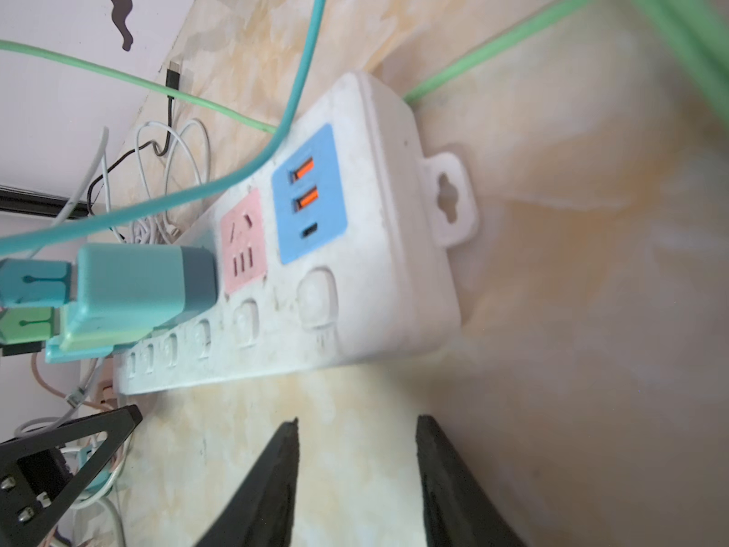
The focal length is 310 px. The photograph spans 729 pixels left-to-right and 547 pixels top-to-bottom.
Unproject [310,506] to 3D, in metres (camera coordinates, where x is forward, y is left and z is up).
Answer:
(0.136, 0.023, -0.094)

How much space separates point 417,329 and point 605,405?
0.045 m

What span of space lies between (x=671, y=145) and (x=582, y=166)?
1.5 cm

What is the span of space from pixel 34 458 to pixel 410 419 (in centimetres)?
27.8

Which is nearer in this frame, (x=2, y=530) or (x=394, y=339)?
(x=394, y=339)

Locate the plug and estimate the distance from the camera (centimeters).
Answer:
(139, 279), 11.5 centimeters

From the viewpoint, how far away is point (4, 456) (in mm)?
188

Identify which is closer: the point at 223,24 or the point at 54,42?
the point at 223,24

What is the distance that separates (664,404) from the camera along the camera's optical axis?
6.7 cm

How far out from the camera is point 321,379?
13.6 cm

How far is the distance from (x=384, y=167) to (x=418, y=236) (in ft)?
0.066

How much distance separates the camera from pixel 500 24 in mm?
90

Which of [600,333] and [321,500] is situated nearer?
[600,333]

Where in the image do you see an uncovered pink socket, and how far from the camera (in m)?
(243,255), 0.124 m

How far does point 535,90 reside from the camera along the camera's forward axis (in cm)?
8.4

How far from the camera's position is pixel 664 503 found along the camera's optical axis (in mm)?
67

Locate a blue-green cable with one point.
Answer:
(25, 289)

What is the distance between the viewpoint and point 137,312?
0.387 feet

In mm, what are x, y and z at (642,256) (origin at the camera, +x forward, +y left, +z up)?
(69, -61, 4)

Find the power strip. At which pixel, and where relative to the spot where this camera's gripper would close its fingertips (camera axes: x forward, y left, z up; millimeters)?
(384,265), offset (-17, -9, 48)

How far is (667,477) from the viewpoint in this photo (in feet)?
0.218
